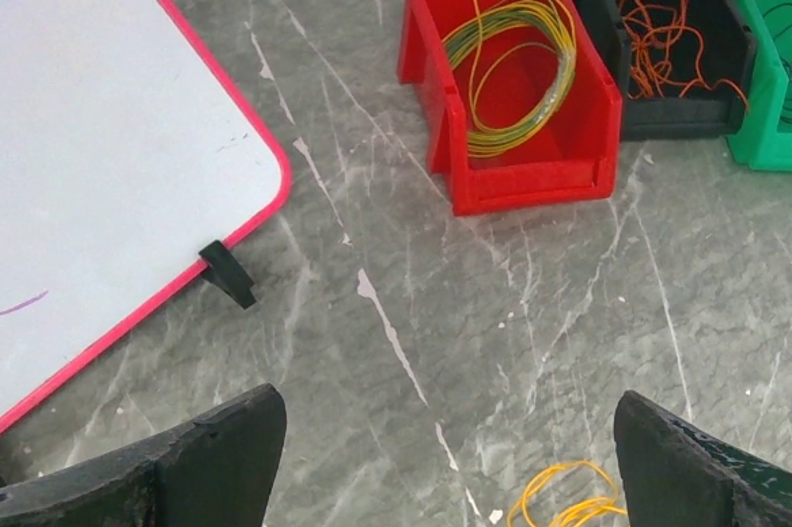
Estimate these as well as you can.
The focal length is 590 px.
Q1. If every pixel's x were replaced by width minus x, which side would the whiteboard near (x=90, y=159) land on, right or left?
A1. right

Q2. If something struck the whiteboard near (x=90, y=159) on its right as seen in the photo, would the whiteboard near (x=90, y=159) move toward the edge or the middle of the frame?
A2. the edge

